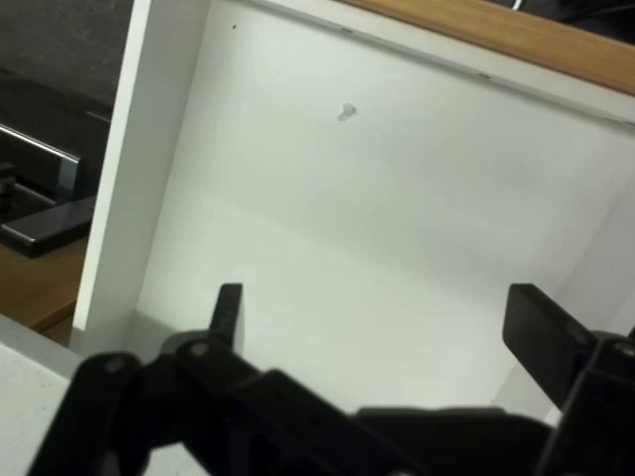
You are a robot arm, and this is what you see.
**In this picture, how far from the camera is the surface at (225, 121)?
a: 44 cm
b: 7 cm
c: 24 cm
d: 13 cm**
a: 44 cm

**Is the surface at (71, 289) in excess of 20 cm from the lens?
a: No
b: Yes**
b: Yes

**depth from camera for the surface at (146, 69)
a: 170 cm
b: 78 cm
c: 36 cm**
c: 36 cm

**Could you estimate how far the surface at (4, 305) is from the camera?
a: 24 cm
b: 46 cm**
b: 46 cm

